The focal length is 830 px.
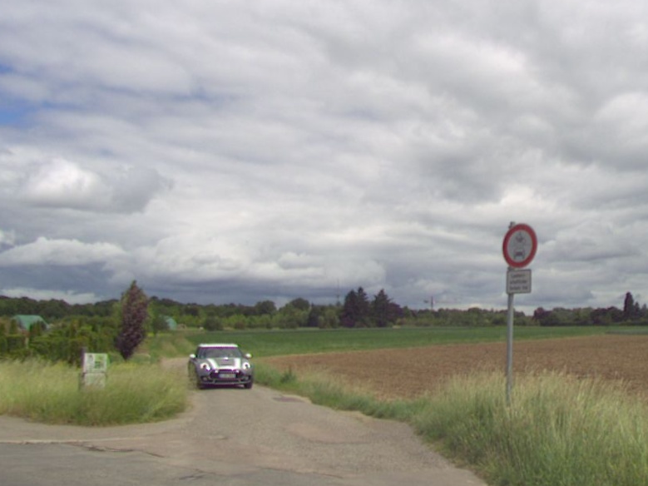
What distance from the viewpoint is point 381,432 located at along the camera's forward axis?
13164 mm

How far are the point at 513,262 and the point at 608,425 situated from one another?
2675mm

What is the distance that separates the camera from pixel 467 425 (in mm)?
10576

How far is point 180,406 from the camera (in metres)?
16.7

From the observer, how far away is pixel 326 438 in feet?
40.4

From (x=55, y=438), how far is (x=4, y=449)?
1.39m

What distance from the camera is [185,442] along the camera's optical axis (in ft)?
41.9

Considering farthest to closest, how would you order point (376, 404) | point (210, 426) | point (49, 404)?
point (376, 404)
point (49, 404)
point (210, 426)

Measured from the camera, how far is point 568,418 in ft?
29.8

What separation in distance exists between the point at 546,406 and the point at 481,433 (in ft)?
3.41

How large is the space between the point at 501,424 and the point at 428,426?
2856 millimetres

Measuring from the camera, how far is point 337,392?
72.5 feet

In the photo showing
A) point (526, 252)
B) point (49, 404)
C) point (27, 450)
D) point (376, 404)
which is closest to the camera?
point (526, 252)

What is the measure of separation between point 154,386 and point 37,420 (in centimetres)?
269

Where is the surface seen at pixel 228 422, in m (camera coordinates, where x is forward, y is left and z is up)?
(15.07, 1.68, -3.13)

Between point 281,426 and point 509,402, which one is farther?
point 281,426

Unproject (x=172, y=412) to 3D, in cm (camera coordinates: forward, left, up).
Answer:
(1704, 299, -332)

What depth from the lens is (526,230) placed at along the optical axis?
35.3 feet

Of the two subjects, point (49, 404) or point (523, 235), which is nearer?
point (523, 235)

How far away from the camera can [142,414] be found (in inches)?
628

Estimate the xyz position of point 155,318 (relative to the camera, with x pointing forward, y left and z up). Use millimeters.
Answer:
(49140, 9503, -4214)

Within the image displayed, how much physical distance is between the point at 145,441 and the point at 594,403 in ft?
22.8

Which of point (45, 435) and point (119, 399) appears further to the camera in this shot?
point (119, 399)
